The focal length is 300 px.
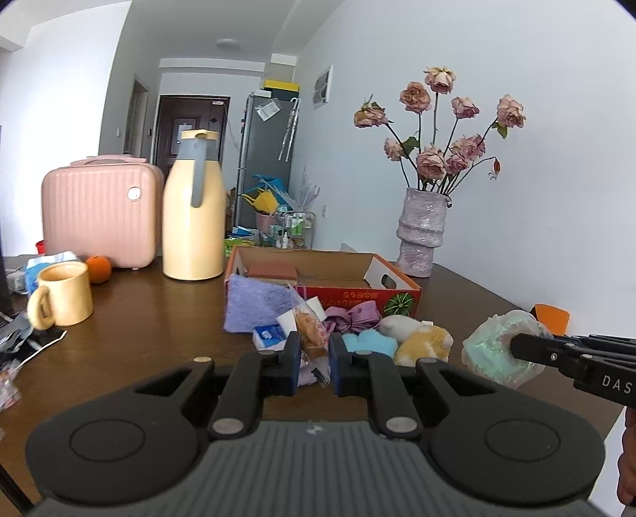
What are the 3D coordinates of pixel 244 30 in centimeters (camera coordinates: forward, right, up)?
(260.7, -84.2, 276.6)

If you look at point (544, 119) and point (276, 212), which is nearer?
point (544, 119)

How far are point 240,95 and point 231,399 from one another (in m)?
5.107

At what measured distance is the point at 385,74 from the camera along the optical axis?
130.8 centimetres

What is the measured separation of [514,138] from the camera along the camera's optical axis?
2.144 feet

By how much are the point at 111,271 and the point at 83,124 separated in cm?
250.4

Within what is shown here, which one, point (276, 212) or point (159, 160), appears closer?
point (276, 212)

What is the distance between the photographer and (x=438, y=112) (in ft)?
3.144

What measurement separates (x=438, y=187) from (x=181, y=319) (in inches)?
27.17

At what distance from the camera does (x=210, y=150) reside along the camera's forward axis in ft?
1.806

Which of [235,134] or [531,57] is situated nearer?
[531,57]

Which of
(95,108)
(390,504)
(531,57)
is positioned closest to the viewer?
(390,504)

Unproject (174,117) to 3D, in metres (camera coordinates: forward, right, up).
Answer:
(3.985, -2.296, 2.391)

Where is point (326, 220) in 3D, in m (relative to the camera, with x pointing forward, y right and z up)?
(2.110, 0.076, 0.318)

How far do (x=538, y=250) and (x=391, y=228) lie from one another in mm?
768

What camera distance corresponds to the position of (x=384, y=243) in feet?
4.580

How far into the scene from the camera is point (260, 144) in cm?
300.2

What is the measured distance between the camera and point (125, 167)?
50.3 centimetres

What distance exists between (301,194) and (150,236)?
2.243m

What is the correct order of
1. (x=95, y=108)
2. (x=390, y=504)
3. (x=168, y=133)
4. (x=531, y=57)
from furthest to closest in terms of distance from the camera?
(x=168, y=133) > (x=95, y=108) > (x=531, y=57) > (x=390, y=504)

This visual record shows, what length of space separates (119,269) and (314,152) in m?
2.137

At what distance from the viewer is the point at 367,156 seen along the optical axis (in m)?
1.538

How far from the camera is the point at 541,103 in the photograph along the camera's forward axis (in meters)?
0.535
